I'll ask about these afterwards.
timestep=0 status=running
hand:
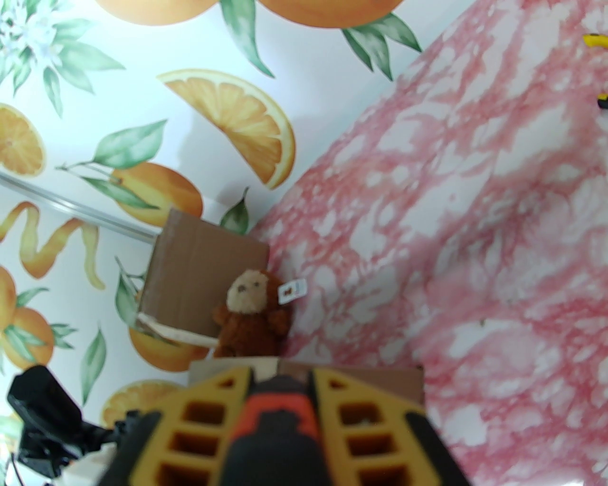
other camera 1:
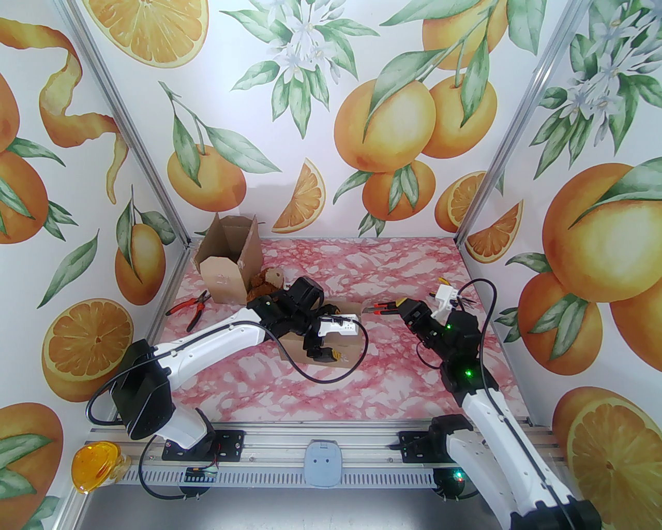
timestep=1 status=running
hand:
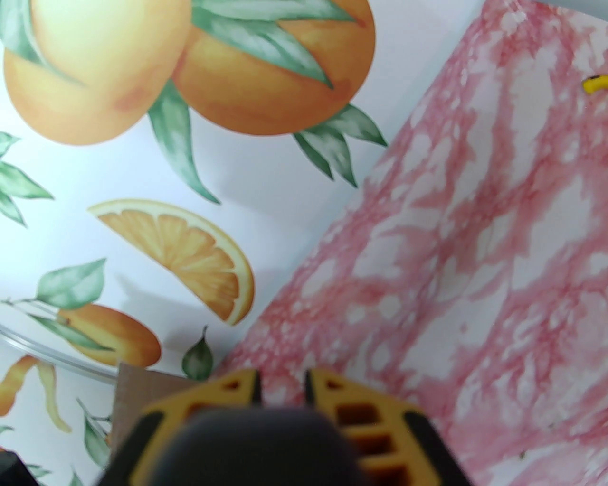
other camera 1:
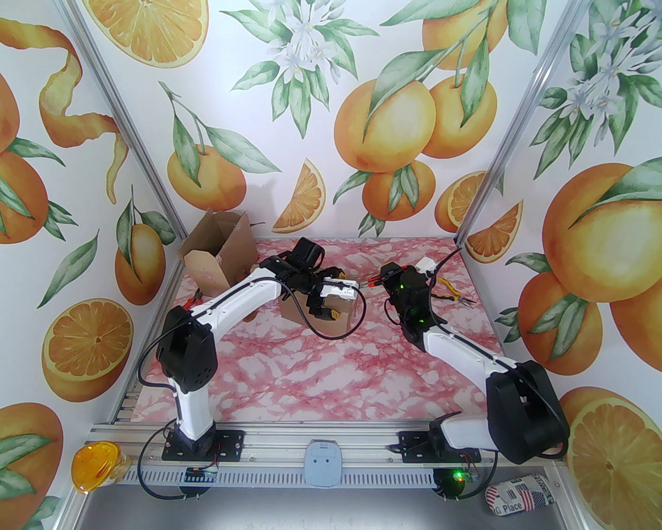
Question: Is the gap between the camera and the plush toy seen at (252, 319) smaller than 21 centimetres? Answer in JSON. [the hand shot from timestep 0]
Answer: {"value": false}

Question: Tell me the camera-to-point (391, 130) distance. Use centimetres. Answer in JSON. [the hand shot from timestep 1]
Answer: {"value_cm": 42.8}

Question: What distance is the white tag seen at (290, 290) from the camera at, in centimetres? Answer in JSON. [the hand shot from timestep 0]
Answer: {"value_cm": 51.9}

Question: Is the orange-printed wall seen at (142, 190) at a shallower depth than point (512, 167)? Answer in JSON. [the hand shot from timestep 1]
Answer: {"value": false}

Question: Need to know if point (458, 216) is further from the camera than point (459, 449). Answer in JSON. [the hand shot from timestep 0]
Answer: {"value": true}

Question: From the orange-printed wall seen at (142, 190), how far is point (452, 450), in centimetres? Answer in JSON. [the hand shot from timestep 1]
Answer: {"value_cm": 49.3}

